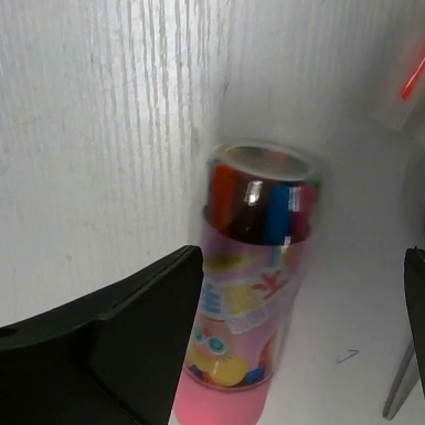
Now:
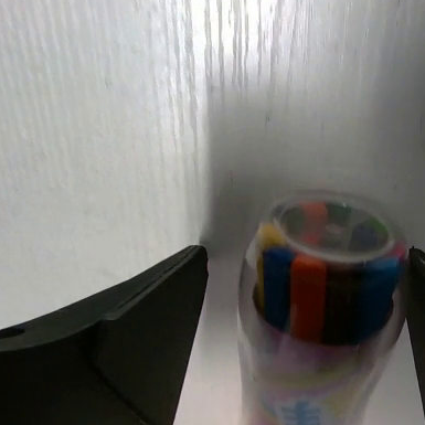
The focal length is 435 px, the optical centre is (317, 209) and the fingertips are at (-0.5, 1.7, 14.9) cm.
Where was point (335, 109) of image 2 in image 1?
[278, 82]
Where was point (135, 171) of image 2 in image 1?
[114, 133]
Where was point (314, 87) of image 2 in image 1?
[261, 64]
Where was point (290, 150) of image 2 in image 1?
[244, 114]
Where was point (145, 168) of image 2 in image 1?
[123, 130]
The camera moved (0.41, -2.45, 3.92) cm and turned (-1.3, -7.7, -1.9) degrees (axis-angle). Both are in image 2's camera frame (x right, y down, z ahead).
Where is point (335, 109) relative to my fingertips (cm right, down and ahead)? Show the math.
In image 1: (278, 82)
Lens distortion: small
With the camera's turn undone = (278, 82) rotated by (1.3, 7.7, 1.9) degrees = (341, 71)
Disparity in y = 71 - 109 = -38 px
Pixels from centre = 71 - 209 = -138 px
Depth = (focal length * move down - pixels from centre * move ahead) / disparity = (435 * (-2.45) - (-138) * 3.92) / (-38) = (-1065.75 - (-540.96)) / (-38) = -524.79 / (-38) = 13.8 cm
Right of the camera = (x - centre x) * depth / focal length = (335 - 317) * 13.8 / 435 = 0.6 cm
Down from the camera = (y - centre y) * depth / focal length = (109 - 209) * 13.8 / 435 = -3.2 cm
From the fingertips = (right, down, depth) - fingertips = (0.6, -3.2, 13.8) - (-0.5, 1.7, 14.9) = (1.1, -4.9, -1.1) cm
Between the fingers? no
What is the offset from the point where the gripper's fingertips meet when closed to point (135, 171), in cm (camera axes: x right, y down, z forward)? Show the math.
In image 1: (114, 133)
Lens distortion: small
With the camera's turn undone = (114, 133) rotated by (1.3, 7.7, 1.9) degrees = (183, 121)
Disparity in y = 121 - 171 = -50 px
Pixels from centre = 121 - 209 = -88 px
Depth = (focal length * move down - pixels from centre * move ahead) / disparity = (435 * (-2.45) - (-88) * 3.92) / (-50) = (-1065.75 - (-344.96)) / (-50) = -720.79 / (-50) = 14.4 cm
Right of the camera = (x - centre x) * depth / focal length = (135 - 317) * 14.4 / 435 = -6.0 cm
Down from the camera = (y - centre y) * depth / focal length = (171 - 209) * 14.4 / 435 = -1.3 cm
From the fingertips = (right, down, depth) - fingertips = (-6.0, -1.3, 14.4) - (-0.5, 1.7, 14.9) = (-5.5, -3.0, -0.5) cm
Between the fingers? no
